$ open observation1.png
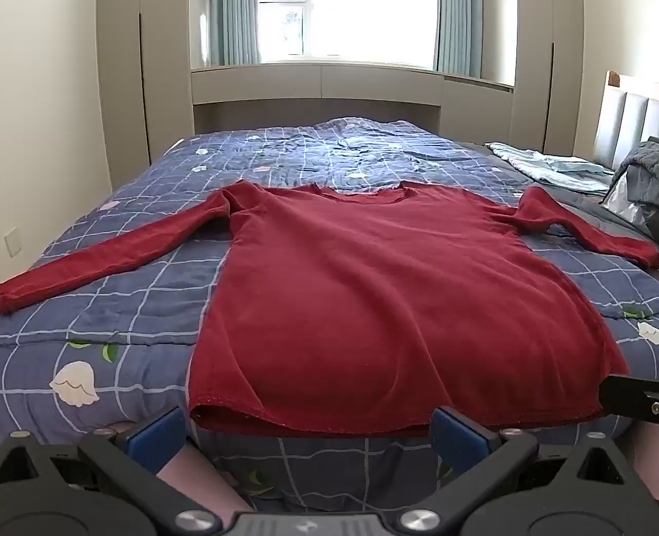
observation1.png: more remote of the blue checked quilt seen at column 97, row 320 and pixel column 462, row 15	Pixel column 462, row 15.
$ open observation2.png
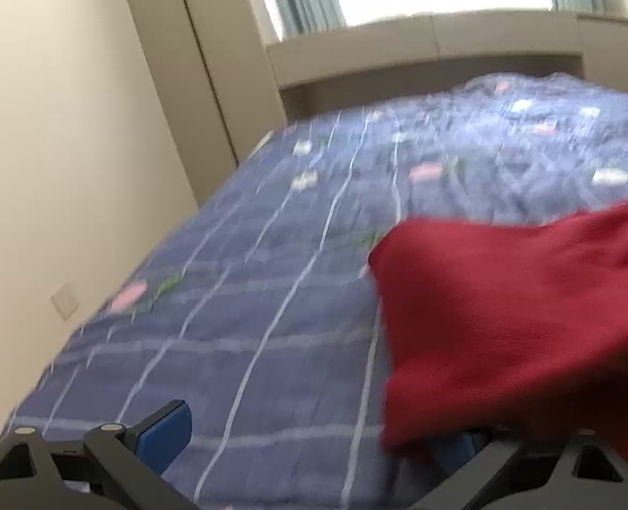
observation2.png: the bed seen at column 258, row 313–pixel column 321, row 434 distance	0.11 meters.
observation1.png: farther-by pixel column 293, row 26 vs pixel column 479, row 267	1.84 meters.
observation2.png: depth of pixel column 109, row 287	1.22 meters.
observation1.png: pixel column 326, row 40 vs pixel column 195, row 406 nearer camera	Pixel column 195, row 406.
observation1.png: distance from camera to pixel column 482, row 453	0.09 meters.
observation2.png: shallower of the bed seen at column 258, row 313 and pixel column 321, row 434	Pixel column 321, row 434.
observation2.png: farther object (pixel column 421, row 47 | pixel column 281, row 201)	Pixel column 421, row 47.
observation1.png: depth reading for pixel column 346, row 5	2.16 meters.
